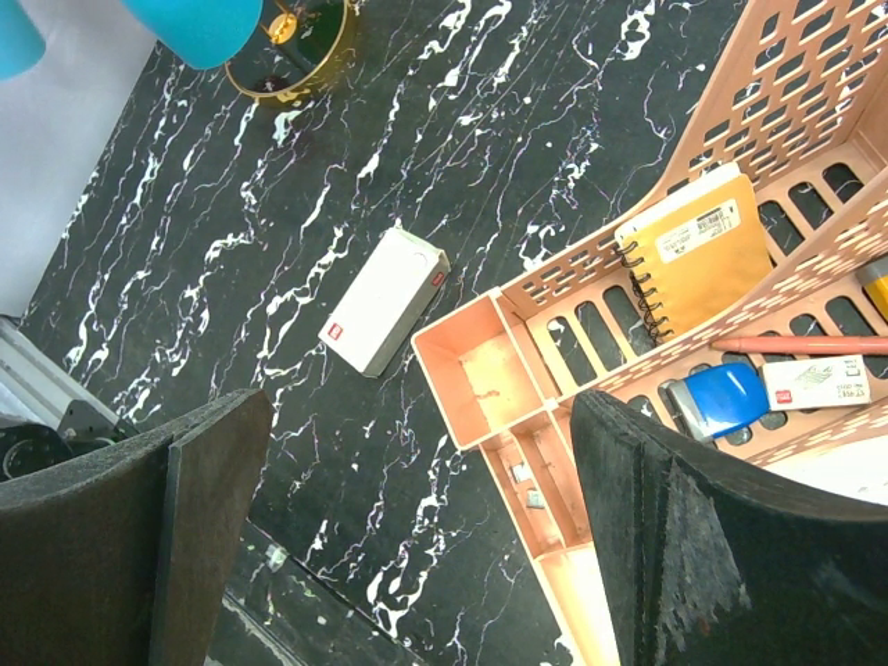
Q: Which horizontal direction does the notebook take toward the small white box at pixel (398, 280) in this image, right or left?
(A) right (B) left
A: B
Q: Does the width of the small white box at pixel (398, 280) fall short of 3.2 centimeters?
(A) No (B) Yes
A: A
